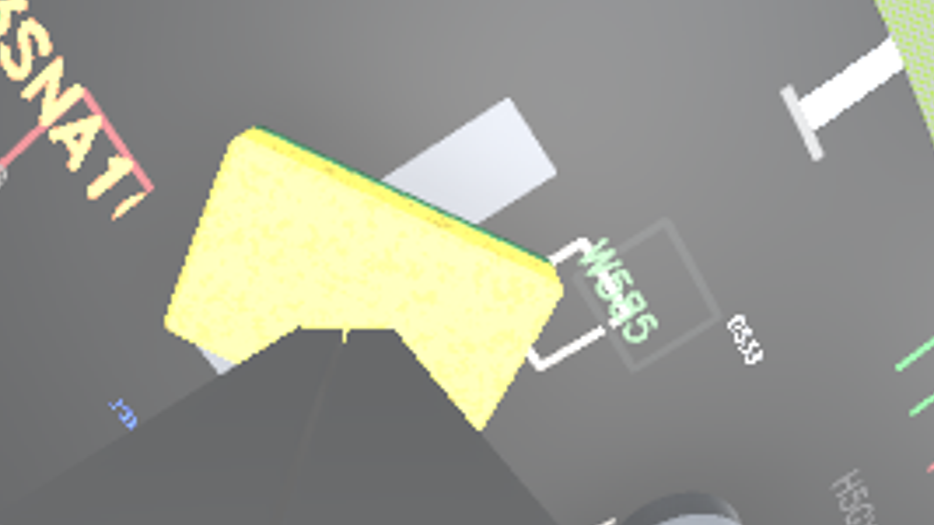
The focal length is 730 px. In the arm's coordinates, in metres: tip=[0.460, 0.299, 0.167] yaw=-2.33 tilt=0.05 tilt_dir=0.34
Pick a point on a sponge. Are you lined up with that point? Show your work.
Sponge: pixel (358, 271)
Where the gripper would land: (405, 164)
Error right in the picture ≈ -0.013 m
Error up in the picture ≈ -0.029 m
Picture right, in the arm's axes = (cos(yaw), sin(yaw)) = (cos(-2.33), sin(-2.33)) = (-0.688, -0.725)
Picture up, in the arm's axes = (-sin(yaw), cos(yaw)) = (0.725, -0.688)
Move = error right · picture right + error up · picture up = -0.013 · (-0.688, -0.725) + (-0.029) · (0.725, -0.688) = (-0.012, 0.029) m
Goal = tip + move = (0.460, 0.299) + (-0.012, 0.029) = (0.448, 0.328) m
Distance to move = √((-0.012)² + 0.029²) = 0.031 m
Lined up (within 0.02 m)? 0.031 ≥ 0.02, so no
